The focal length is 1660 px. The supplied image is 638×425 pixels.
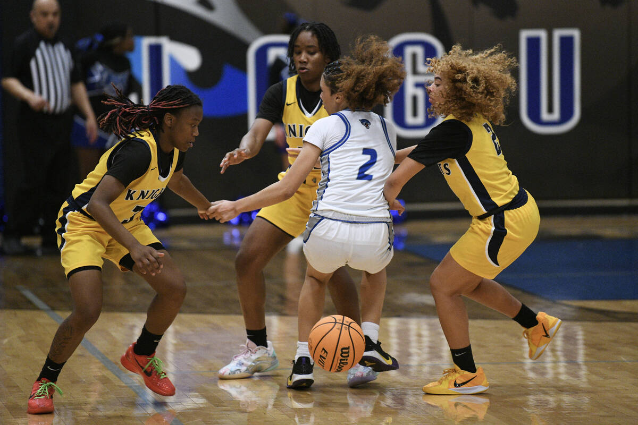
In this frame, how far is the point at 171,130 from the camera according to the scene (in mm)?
8117

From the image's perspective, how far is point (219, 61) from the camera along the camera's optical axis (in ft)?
68.3

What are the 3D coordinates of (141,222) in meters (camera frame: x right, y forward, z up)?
(-0.90, 8.43, -0.05)

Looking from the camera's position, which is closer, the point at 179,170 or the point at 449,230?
the point at 179,170

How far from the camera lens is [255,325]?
29.9 ft

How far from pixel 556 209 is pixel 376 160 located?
559 inches

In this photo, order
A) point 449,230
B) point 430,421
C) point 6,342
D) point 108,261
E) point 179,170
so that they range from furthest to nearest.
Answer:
point 449,230 > point 108,261 > point 6,342 > point 179,170 > point 430,421

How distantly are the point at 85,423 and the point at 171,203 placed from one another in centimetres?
1385

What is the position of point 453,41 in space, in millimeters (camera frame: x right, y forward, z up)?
(1719, 21250, 2196)

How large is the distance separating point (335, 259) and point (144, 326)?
1.04m

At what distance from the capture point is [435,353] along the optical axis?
9.65 meters

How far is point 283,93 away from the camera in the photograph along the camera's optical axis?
943 cm

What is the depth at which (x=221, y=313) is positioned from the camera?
1195 centimetres

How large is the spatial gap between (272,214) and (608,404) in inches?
90.8

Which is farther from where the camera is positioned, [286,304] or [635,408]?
[286,304]

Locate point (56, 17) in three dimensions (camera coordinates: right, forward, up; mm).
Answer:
(-2774, 17547, 2060)

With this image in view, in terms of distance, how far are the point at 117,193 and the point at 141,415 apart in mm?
1015

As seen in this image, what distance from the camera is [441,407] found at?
25.2 feet

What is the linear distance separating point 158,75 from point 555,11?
5230mm

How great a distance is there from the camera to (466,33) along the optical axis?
21312 mm

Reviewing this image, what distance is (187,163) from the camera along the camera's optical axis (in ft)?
67.9

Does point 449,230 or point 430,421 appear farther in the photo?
point 449,230

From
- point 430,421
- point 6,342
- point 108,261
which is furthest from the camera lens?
point 108,261
